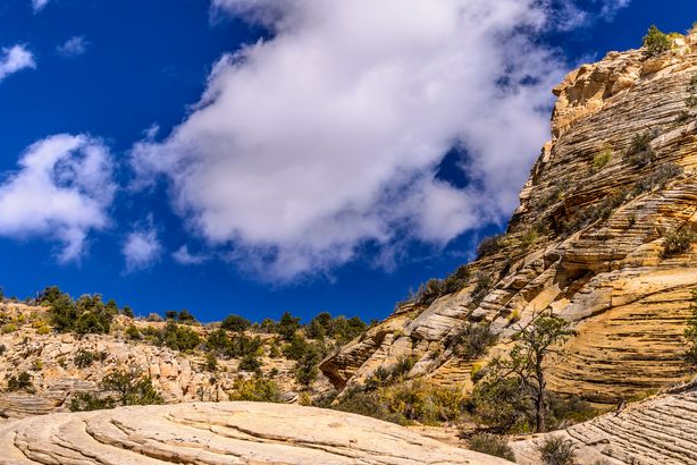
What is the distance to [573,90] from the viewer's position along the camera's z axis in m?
59.3

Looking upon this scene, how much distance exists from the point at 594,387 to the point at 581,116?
1463 inches

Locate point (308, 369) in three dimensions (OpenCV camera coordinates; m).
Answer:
(-2.76, 9.85, 46.37)

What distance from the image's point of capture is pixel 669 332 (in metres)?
23.9

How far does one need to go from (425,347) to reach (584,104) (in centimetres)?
3133

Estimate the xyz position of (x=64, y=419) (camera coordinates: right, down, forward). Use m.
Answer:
(-5.20, 3.49, 12.56)

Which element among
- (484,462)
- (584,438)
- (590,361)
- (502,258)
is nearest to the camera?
(484,462)

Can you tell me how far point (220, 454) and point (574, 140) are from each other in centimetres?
4873

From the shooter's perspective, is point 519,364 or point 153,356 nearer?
point 519,364

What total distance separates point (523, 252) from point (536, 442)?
23.6m

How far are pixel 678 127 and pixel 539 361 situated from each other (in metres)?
25.8

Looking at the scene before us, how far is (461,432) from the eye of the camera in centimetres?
2497

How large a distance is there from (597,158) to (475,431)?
1112 inches

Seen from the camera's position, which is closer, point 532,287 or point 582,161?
point 532,287

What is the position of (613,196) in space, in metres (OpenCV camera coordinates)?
(16.29, -2.22, 37.87)

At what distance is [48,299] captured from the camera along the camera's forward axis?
2618 inches

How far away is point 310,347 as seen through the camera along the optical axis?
2013 inches

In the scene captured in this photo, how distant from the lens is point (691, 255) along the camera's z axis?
28.0m

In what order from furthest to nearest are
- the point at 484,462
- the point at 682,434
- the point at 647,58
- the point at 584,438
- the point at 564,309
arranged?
the point at 647,58 → the point at 564,309 → the point at 584,438 → the point at 682,434 → the point at 484,462

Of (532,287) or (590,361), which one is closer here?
(590,361)

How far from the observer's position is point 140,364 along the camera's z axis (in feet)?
159

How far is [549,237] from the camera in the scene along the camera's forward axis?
4097 cm

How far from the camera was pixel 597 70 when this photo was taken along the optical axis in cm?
5812
